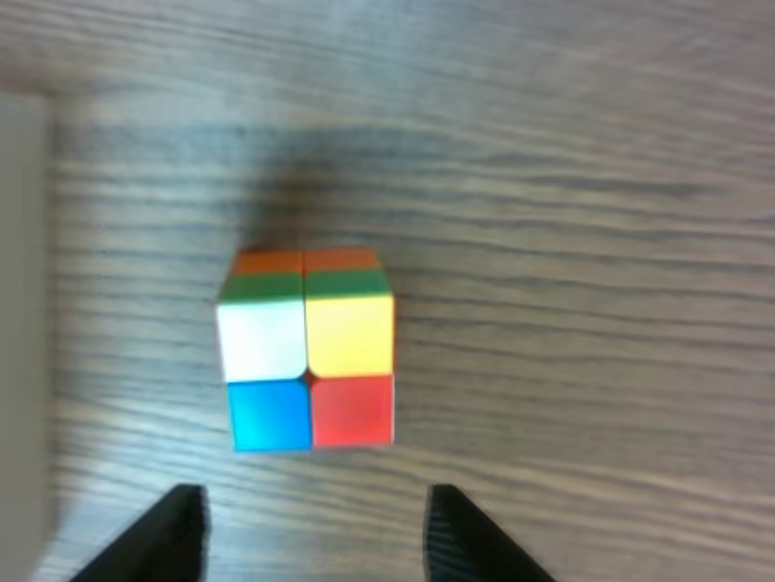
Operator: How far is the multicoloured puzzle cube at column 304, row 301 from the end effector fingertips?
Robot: 70 mm
